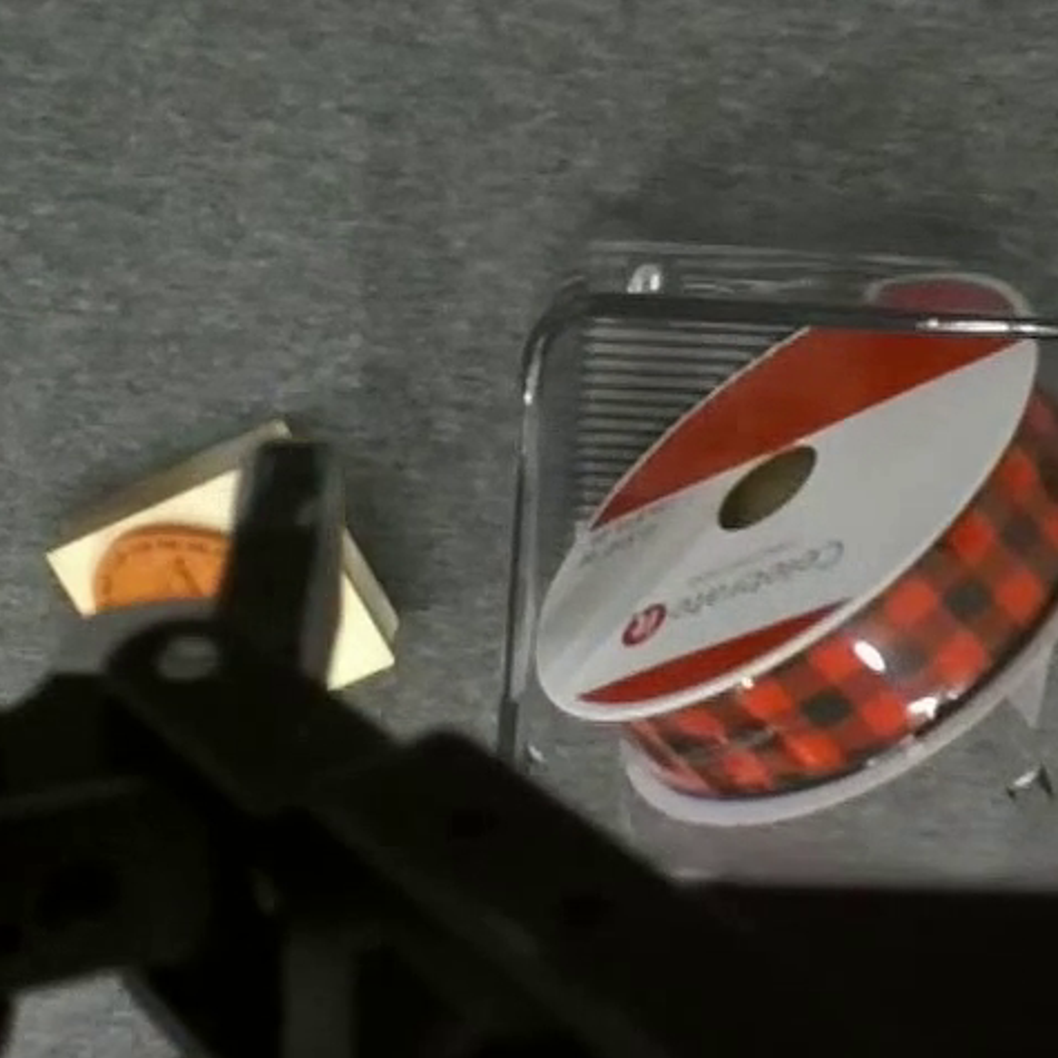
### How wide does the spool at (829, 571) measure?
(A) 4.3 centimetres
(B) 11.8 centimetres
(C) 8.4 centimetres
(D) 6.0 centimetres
(C)

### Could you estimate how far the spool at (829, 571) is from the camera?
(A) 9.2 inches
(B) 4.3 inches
(A)

